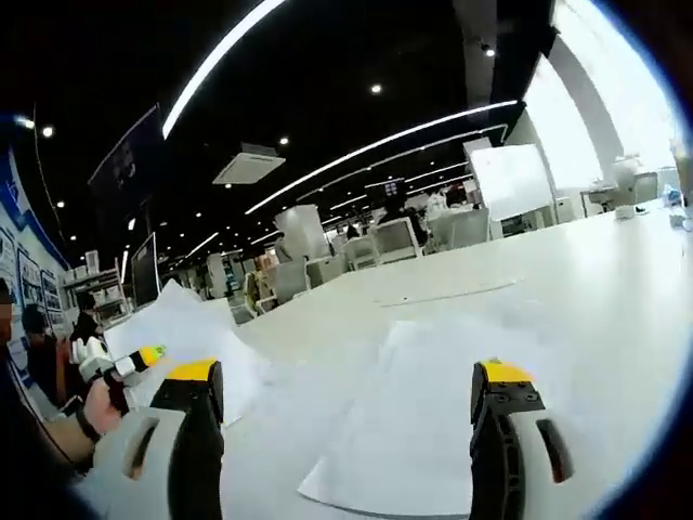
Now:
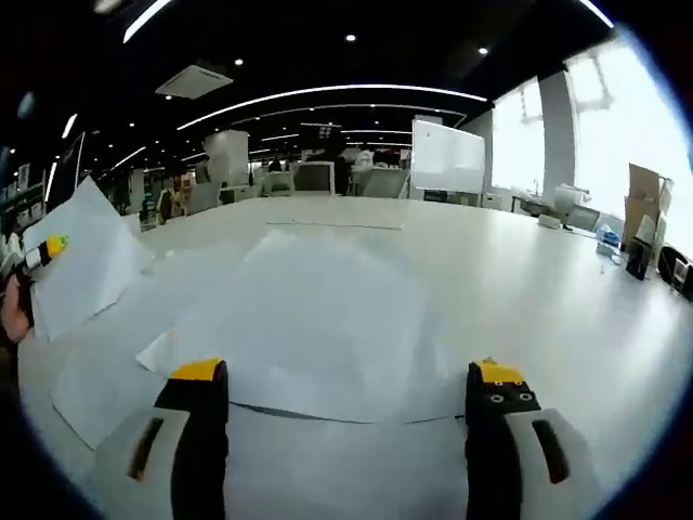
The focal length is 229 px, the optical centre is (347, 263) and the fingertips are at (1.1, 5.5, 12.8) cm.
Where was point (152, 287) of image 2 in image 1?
[282, 399]
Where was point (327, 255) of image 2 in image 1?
[462, 336]
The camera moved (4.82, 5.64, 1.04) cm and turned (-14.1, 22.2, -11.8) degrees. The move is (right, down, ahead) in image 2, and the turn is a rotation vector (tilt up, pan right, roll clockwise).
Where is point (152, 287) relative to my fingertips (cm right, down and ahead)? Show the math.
In image 1: (282, 399)
Lens distortion: too large to triangulate
Estimated depth ≈ 20.1 cm
Right of the camera ≈ -23.7 cm
Down from the camera ≈ 3.0 cm
Offset = (right, down, depth) − fingertips = (-23.7, 3.0, 20.1) − (1.1, 5.5, 12.8) = (-24.8, -2.5, 7.3) cm
Between the fingers? no
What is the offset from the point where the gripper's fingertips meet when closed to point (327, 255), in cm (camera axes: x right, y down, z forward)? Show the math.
In image 1: (462, 336)
Lens distortion: too large to triangulate
Estimated depth ≈ 30.3 cm
Right of the camera = (x − centre x) × depth / focal length = (327 − 347) × 30.3 / 229 = -2.6 cm
Down from the camera = (y − centre y) × depth / focal length = (255 − 263) × 30.3 / 229 = -1.1 cm
Offset = (right, down, depth) − fingertips = (-2.6, -1.1, 30.3) − (1.1, 5.5, 12.8) = (-3.7, -6.6, 17.5) cm
Between the fingers? no
